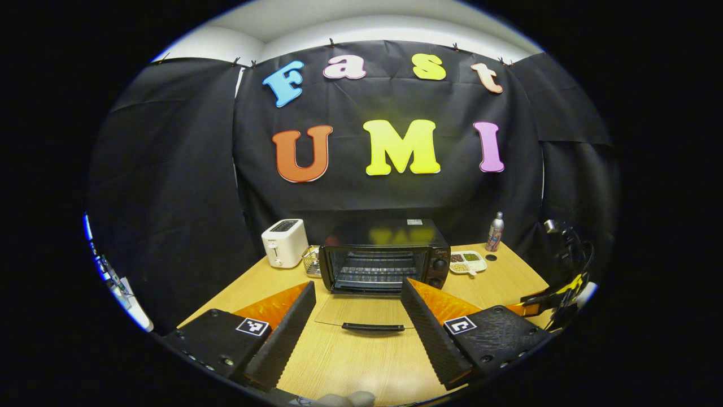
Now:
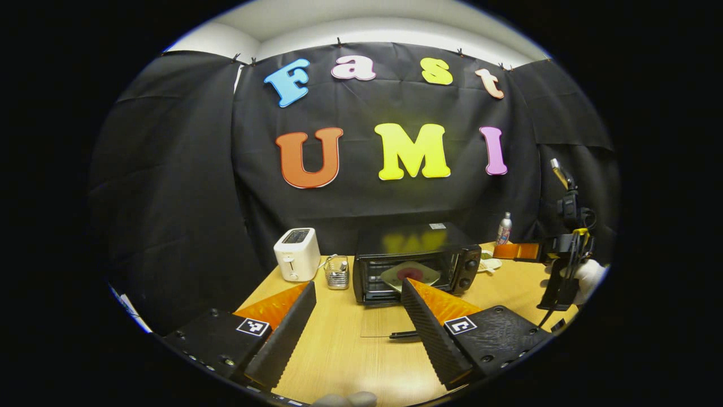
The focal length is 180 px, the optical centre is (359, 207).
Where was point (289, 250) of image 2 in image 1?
[274, 237]
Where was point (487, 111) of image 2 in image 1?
[483, 106]
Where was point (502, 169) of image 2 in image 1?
[499, 167]
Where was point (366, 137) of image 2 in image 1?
[355, 134]
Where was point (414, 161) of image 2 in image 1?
[402, 157]
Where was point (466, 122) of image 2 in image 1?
[460, 117]
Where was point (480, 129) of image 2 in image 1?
[474, 124]
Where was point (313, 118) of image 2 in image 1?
[306, 117]
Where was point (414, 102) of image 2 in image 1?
[405, 98]
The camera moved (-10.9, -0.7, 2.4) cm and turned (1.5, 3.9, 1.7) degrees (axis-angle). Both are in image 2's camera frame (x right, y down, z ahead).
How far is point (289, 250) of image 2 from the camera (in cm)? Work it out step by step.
Match in image 1: (274, 237)
Lens distortion: too large to triangulate
Depth by eye ≈ 51.1 cm
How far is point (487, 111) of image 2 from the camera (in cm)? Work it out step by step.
Match in image 1: (483, 106)
Lens distortion: too large to triangulate
Depth by eye ≈ 64.3 cm
